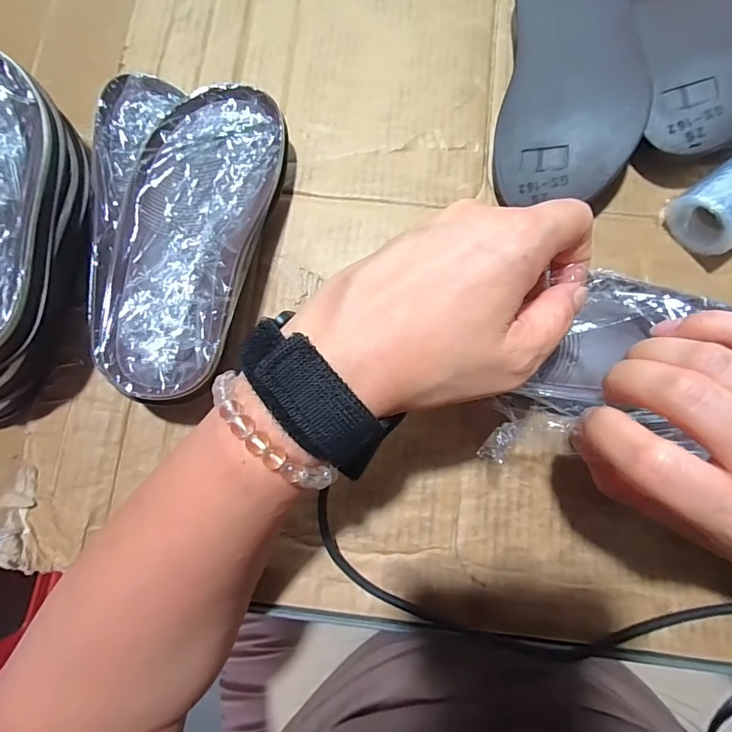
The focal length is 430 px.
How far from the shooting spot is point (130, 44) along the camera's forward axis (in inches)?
11.45

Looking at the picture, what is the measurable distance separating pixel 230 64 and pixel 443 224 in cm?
25.9

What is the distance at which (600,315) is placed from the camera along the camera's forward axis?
9.54 inches

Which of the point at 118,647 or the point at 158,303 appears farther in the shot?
the point at 158,303

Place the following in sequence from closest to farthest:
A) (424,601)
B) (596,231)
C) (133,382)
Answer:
(133,382) → (424,601) → (596,231)

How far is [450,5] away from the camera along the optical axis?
309 mm

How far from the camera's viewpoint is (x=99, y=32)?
293 millimetres

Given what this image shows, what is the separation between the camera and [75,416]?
0.262 m

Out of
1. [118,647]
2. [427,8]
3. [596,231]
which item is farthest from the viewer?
[427,8]

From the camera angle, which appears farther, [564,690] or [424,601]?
[564,690]

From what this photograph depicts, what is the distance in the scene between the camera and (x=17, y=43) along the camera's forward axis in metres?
0.286

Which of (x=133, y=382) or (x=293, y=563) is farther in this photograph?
(x=293, y=563)

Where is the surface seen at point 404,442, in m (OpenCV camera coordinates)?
(0.023, 0.044, 0.266)

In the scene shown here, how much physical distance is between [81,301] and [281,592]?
206mm

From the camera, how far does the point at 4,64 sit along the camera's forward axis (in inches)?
8.93

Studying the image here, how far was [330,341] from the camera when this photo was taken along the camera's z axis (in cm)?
15.3

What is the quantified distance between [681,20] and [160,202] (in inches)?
13.48

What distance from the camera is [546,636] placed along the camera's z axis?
24.8cm

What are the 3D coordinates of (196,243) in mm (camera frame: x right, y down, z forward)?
(-100, -73, 248)

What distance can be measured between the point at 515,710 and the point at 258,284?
0.297m

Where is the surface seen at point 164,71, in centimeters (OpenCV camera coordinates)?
(-14.3, -21.0, 29.1)

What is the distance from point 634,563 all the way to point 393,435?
0.507 feet

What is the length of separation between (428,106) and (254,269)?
0.556ft
